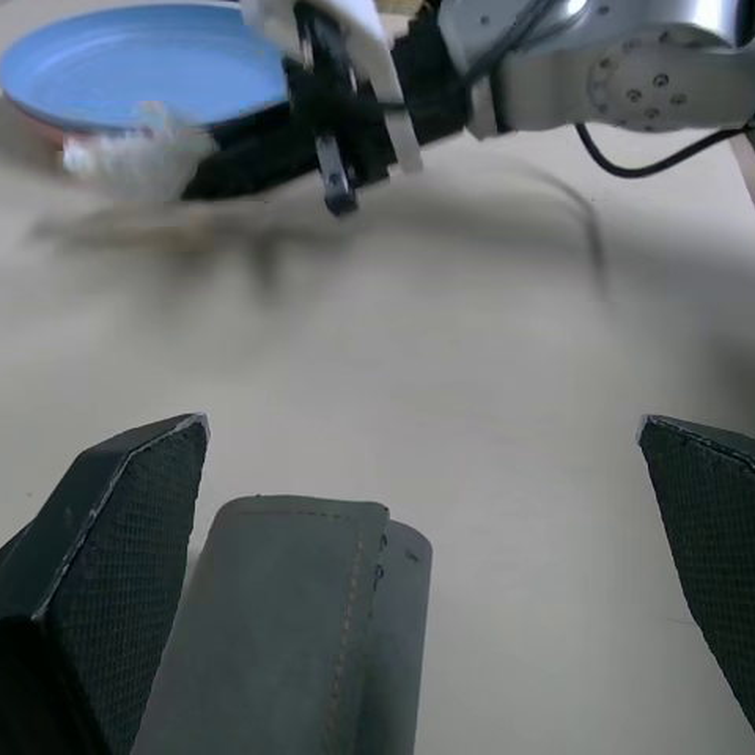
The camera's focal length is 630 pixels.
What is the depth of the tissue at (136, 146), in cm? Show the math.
True size ~ 4.9 cm
Endpoints: (108, 194), (162, 105)
Size in the image = sqrt((162 - 108)**2 + (194 - 105)**2) = 104 px
Distance = focal length * true size / size in the image = 630 * 4.9 / 104 = 29.7 cm
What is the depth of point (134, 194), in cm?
29.6
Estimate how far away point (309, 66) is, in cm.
25.4
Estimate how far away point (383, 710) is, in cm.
13.8
